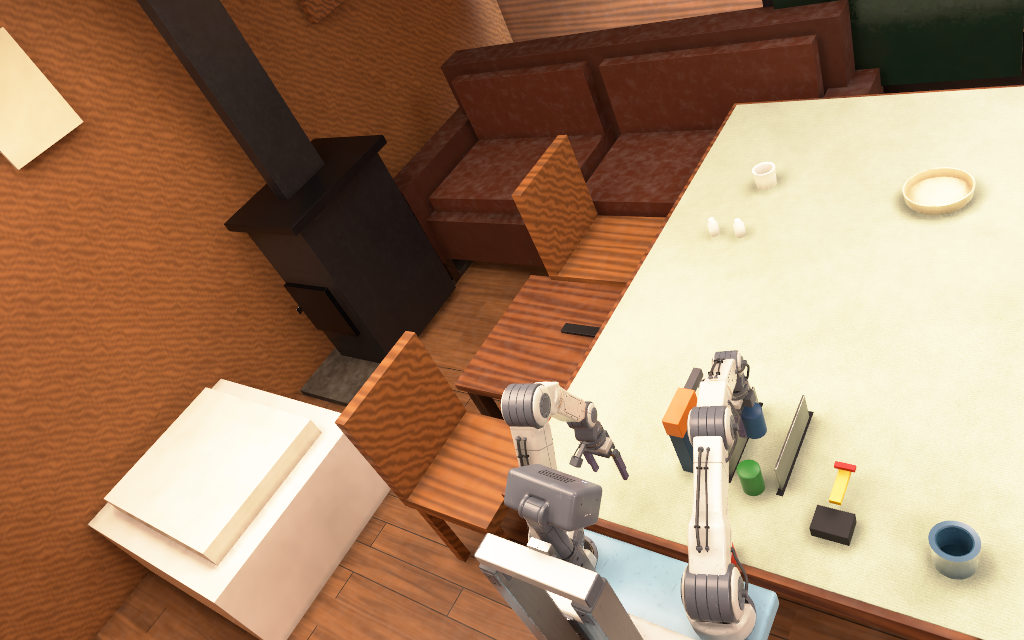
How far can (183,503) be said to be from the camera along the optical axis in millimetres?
3248

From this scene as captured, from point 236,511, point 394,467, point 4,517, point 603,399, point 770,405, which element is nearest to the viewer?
point 770,405

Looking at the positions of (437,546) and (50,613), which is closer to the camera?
(437,546)

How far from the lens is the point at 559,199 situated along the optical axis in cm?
341.0

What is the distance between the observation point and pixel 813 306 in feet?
7.778

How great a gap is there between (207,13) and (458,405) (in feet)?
6.767

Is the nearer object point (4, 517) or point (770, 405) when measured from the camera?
point (770, 405)

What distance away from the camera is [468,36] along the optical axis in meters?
5.274

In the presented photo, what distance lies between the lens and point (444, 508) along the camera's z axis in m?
2.736

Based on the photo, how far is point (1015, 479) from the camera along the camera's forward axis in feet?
5.774

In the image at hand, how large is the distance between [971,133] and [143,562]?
12.854ft

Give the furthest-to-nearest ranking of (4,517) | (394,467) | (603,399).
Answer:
(4,517), (394,467), (603,399)

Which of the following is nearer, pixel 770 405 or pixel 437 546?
pixel 770 405

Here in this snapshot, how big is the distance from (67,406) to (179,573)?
0.996 meters

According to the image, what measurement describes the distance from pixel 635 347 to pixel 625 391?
0.631ft

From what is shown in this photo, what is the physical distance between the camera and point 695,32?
3456 mm

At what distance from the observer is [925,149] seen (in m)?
2.692

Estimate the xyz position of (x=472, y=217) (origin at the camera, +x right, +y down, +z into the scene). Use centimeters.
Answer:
(-22.1, -57.3, 417.6)

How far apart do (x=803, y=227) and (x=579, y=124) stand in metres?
1.768

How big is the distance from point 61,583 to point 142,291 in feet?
4.651

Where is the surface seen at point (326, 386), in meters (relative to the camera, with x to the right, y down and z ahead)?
(-1.074, 0.385, 4.327)

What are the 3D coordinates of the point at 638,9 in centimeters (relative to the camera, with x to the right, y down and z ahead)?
(83.7, -205.5, 494.5)

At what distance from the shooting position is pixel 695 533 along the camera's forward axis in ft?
4.809
